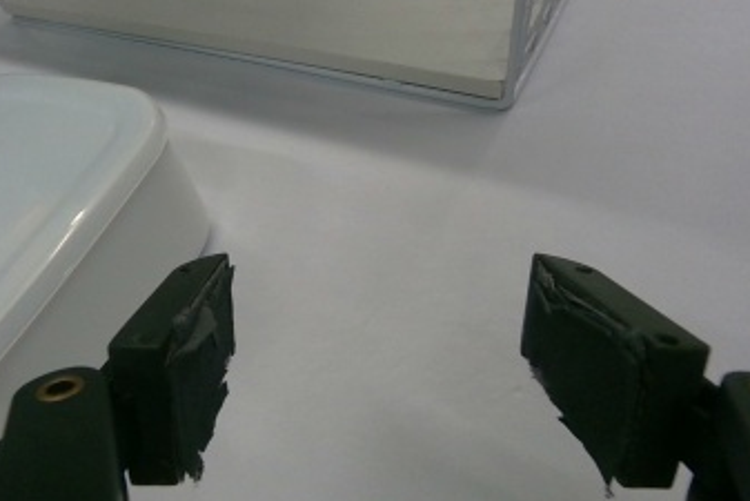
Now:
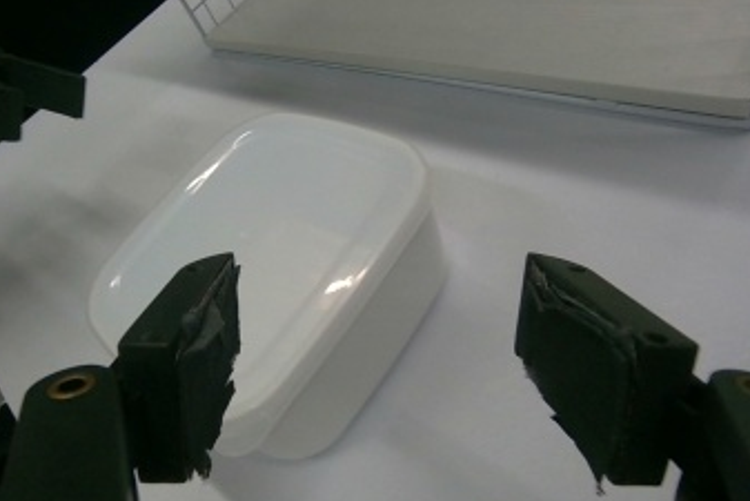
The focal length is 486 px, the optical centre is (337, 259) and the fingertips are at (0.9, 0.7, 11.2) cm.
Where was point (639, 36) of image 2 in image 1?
[419, 24]
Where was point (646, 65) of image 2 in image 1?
[421, 49]
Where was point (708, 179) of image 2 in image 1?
[468, 152]
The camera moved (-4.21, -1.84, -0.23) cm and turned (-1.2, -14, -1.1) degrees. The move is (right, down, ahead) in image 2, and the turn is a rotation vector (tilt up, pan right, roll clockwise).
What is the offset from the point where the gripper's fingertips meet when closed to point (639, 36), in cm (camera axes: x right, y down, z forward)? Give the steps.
Match in image 1: (419, 24)
Lens distortion: small
Without the rotation = (419, 24) rotated by (1.2, 14, 1.1) degrees = (556, -5)
Parallax in x = 556 − 639 = -83 px
Pixels from centre = 556 − 337 = 219 px
Depth = (focal length × move right − pixels from centre × move ahead) / parallax = (486 × (-4.21) − 219 × (-0.23)) / (-83) = (-2046.06 − (-50.37)) / (-83) = -1995.69 / (-83) = 24.0 cm
Right of the camera ≈ 15.1 cm
Down from the camera ≈ -11.2 cm
Offset = (right, down, depth) − fingertips = (15.1, -11.2, 24.0) − (0.9, 0.7, 11.2) = (14.2, -11.9, 12.8) cm
Between the fingers? no
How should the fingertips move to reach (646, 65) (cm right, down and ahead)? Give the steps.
Match in image 1: (421, 49)
Lens distortion: small
Without the rotation = (421, 49) rotated by (1.2, 14, 1.1) degrees = (558, 23)
Parallax in x = 558 − 646 = -88 px
Pixels from centre = 558 − 337 = 221 px
Depth = (focal length × move right − pixels from centre × move ahead) / parallax = (486 × (-4.21) − 221 × (-0.23)) / (-88) = (-2046.06 − (-50.83)) / (-88) = -1995.23 / (-88) = 22.7 cm
Right of the camera ≈ 14.6 cm
Down from the camera ≈ -9.2 cm
Offset = (right, down, depth) − fingertips = (14.6, -9.2, 22.7) − (0.9, 0.7, 11.2) = (13.7, -9.9, 11.5) cm
Between the fingers? no
